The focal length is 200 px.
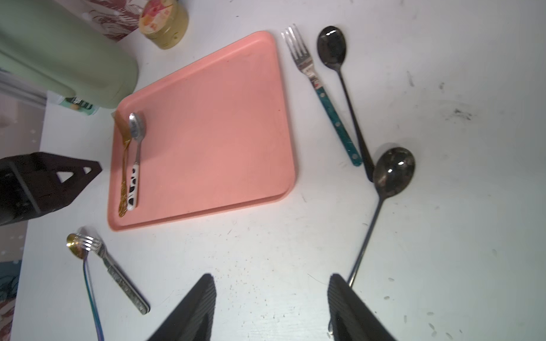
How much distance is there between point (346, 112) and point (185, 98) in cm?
29.4

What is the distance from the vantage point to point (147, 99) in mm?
418

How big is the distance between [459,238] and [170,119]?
0.457 meters

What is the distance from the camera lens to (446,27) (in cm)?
24.8

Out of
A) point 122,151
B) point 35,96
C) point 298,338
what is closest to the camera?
point 298,338

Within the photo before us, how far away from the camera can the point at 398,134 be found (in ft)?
0.802

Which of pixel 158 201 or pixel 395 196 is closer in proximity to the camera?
pixel 395 196

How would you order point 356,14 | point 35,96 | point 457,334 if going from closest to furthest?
point 457,334 < point 356,14 < point 35,96

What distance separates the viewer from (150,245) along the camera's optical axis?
345 millimetres

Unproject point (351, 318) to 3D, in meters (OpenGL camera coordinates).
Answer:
(0.028, -0.048, -0.070)

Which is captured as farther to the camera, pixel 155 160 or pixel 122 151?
pixel 122 151

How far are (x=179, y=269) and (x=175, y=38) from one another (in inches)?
16.68

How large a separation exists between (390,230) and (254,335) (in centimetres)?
21.1

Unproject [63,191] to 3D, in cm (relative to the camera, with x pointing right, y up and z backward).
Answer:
(-24.9, -2.4, -23.2)

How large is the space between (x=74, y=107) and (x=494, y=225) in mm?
767

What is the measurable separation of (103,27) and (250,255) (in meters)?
0.637

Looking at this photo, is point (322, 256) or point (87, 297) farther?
point (87, 297)

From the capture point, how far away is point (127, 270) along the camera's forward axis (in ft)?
1.157

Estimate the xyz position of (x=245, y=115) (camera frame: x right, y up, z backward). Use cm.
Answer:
(-4.5, 8.3, -32.4)

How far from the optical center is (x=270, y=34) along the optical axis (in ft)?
1.092

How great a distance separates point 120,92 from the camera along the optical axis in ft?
1.419

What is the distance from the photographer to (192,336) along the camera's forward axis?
2.76 inches

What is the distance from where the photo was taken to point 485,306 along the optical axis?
19.1 centimetres
